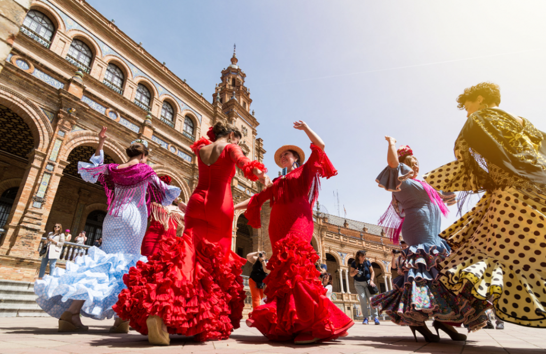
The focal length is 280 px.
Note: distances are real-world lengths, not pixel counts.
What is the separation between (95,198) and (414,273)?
15497mm

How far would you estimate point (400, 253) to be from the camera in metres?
2.53

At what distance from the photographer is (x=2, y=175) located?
39.5 ft

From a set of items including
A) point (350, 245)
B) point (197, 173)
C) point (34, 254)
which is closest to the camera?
point (34, 254)

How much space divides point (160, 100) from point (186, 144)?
9.04 feet

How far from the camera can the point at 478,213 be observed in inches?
83.8

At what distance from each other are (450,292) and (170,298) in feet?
6.40

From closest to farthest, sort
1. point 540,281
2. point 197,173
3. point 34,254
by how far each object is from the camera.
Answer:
point 540,281 < point 34,254 < point 197,173

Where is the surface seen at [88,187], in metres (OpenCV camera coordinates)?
(-9.10, 0.51, 13.91)

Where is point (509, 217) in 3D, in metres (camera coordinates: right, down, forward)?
(1.55, 0.27, 1.86)

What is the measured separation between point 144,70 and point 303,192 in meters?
15.6

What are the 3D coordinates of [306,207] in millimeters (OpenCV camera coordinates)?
(313, 288, 2652)

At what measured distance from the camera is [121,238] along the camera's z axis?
288cm

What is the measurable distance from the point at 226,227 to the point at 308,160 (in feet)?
3.21

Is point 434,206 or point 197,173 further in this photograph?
point 197,173

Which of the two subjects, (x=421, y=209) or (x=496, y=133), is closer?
(x=496, y=133)

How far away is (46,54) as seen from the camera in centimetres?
1057

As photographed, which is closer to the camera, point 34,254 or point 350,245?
point 34,254

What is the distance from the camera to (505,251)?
1793 millimetres

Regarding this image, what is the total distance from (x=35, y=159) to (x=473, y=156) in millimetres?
11067

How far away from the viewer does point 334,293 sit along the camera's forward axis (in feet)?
65.2

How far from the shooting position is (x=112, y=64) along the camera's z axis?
45.6 ft

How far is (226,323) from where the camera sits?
6.88ft
